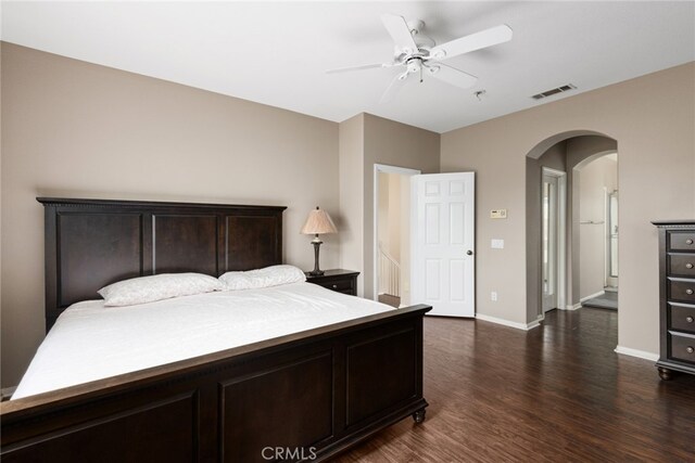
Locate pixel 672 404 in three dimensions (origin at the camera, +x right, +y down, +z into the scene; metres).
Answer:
(2.33, 1.25, 2.25)

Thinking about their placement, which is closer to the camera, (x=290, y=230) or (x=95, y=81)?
(x=95, y=81)

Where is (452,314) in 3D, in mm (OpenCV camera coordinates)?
(1498, 1196, 4484)

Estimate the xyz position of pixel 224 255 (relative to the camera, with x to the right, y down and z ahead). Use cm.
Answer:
(-129, 25, 328)

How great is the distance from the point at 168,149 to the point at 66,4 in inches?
48.8

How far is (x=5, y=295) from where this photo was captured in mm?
2408

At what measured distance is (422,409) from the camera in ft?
6.82

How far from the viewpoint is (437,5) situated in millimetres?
2064

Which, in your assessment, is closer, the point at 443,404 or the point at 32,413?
the point at 32,413

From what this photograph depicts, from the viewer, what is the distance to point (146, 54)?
2.64 m

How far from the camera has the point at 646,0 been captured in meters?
2.03

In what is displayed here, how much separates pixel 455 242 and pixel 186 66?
12.5 ft

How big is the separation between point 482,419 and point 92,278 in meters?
3.18

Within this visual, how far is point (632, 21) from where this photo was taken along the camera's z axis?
222cm

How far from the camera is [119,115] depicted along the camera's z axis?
286cm

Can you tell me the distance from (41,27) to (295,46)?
1817 millimetres

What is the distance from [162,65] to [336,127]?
216 centimetres

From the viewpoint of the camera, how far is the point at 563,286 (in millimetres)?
4930

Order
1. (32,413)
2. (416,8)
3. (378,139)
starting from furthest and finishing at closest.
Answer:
(378,139) > (416,8) > (32,413)

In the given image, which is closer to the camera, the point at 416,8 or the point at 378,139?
the point at 416,8

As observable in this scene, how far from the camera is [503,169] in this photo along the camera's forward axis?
13.8ft

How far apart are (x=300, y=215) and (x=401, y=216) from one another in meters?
1.88

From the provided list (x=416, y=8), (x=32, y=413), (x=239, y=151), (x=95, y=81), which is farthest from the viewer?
(x=239, y=151)
